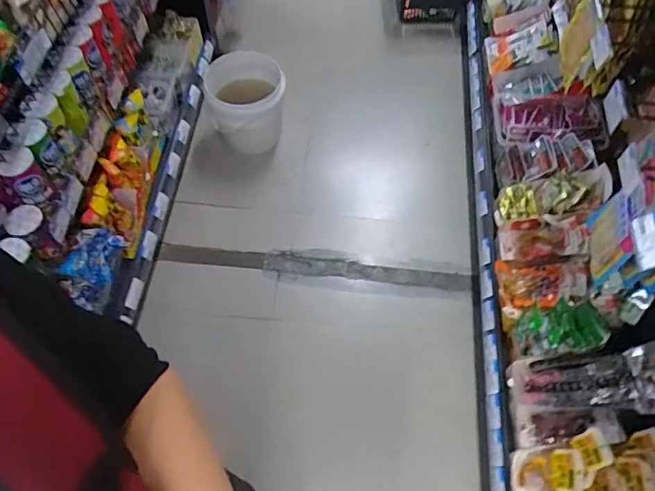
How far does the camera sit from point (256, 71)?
181.6 cm

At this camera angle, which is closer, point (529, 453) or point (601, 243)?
point (601, 243)

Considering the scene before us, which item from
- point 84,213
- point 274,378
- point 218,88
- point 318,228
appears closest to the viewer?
point 84,213

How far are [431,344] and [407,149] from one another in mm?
780

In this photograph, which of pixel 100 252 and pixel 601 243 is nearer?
pixel 601 243

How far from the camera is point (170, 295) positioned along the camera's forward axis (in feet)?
5.259

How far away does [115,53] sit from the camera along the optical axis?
145.8 centimetres

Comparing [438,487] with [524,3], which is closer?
[438,487]

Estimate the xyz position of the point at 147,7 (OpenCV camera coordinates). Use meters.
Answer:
(-0.596, -0.790, 1.739)

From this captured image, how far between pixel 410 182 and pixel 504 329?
0.705 m

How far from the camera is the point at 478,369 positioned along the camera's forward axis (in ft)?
4.629

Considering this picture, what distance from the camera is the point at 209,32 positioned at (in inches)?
88.72

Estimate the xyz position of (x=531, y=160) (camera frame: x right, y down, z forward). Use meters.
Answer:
(0.560, -0.233, 1.438)

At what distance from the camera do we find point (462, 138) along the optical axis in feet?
6.259

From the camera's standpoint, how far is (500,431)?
1211 millimetres

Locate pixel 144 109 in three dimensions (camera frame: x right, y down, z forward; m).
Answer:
(-0.558, -0.414, 1.601)

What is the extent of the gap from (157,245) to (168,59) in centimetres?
65.4

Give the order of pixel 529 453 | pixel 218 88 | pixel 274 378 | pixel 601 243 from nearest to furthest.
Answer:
pixel 601 243, pixel 529 453, pixel 274 378, pixel 218 88

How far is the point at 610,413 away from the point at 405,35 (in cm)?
163.4

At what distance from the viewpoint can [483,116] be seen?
1.737 meters

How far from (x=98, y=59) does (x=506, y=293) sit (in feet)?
3.991

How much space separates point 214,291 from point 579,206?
105.2cm

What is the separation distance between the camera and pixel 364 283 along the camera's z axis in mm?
1590
